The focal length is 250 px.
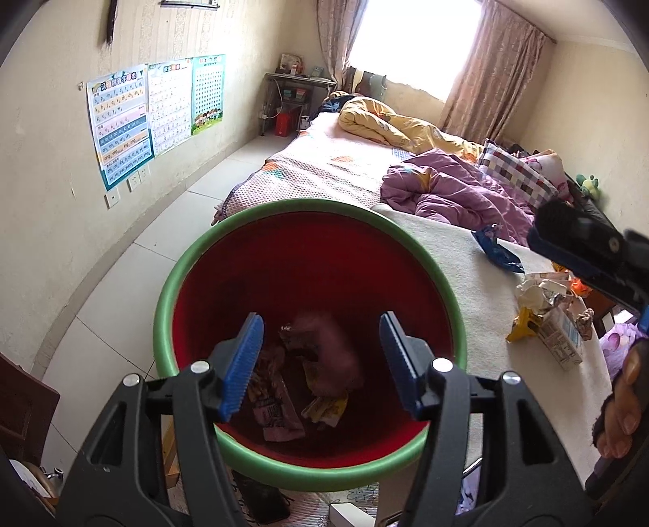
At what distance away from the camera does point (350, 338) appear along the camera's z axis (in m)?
0.280

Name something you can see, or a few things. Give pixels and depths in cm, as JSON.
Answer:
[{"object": "counter", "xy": [458, 260], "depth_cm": 31.6}, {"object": "bed", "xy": [325, 158], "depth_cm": 120.1}, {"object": "snack bag", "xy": [497, 249], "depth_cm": 32.2}]

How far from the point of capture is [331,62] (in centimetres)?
205.4

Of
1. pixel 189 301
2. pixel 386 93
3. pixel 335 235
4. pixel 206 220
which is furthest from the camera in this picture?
pixel 386 93

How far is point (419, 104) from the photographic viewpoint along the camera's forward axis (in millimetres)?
2233

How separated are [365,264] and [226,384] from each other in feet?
0.680

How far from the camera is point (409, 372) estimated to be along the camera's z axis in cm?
7.6

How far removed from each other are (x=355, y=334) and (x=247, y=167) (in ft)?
6.366

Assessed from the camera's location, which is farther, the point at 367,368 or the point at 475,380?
the point at 367,368

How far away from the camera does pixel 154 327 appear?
4.68 inches

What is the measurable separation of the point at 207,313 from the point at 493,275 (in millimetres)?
376

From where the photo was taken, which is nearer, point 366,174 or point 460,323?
point 460,323

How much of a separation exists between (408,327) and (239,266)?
6.98 inches

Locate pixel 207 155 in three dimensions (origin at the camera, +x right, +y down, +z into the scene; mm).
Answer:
(-892, -765, 1686)

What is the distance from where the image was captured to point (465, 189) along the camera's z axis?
0.816 meters

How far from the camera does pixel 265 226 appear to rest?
0.748 feet

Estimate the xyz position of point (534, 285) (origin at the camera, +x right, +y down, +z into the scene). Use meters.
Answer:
(0.285, 0.042, 0.243)

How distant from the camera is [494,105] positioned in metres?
1.883
